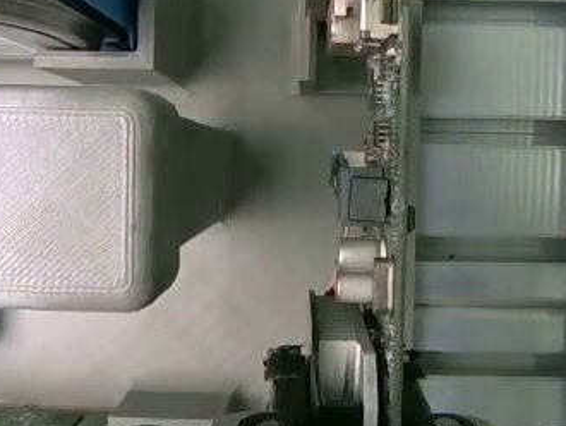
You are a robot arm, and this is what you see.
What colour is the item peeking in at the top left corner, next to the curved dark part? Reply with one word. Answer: Blue
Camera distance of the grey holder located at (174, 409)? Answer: 21.6 centimeters
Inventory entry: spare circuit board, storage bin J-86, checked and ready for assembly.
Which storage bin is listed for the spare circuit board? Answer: The spare circuit board is listed in storage bin J-86.
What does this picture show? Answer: It shows a close view from above of an upright circuit board among grey fixtures, with a rounded grey piece reaching in from the left.
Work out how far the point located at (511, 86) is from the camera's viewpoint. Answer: 22.1 centimeters
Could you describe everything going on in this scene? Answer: A circuit board stands on its edge, with metal cylinders, a dark boxy part and other components sticking out to one side. To the left, a rounded grey piece with a fine ridged surface reaches into view over a plain grey surface. Pale ribbed panels fill the right side, and part of something blue shows in the top left corner.
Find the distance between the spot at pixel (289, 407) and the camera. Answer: 12.2 centimeters
